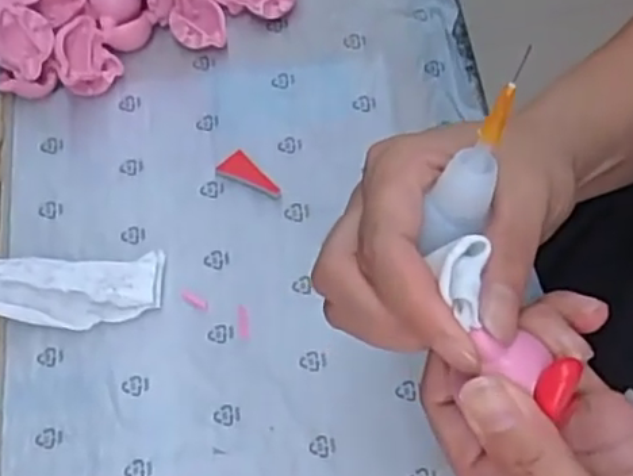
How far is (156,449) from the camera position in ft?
1.174

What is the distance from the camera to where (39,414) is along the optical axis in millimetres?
369

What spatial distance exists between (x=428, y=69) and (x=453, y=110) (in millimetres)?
28

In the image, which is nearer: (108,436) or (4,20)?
(108,436)

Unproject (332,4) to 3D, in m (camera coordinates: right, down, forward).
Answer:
(0.009, -0.131, 0.446)

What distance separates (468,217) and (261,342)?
0.171 m

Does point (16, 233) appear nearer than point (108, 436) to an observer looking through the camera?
No

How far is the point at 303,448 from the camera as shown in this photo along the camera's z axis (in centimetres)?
35.0

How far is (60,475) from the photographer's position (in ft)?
1.173

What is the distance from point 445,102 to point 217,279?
0.154 metres

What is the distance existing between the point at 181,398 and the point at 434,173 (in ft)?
0.612

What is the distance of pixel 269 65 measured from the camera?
1.413 feet

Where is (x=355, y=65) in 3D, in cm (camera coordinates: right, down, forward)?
(2.1, -9.4, 43.0)

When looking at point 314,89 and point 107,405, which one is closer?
point 107,405

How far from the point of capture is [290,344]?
369 millimetres

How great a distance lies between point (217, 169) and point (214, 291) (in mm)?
65

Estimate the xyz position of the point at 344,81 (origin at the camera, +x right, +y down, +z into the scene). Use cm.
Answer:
(1.5, -8.4, 42.6)

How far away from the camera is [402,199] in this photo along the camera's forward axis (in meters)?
0.229

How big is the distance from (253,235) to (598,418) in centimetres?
19.9

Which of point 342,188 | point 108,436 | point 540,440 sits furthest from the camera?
point 342,188

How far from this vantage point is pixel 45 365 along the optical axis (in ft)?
1.242

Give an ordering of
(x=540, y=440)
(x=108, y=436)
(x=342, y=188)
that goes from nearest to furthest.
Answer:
(x=540, y=440) → (x=108, y=436) → (x=342, y=188)

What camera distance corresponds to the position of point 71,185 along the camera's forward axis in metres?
0.414
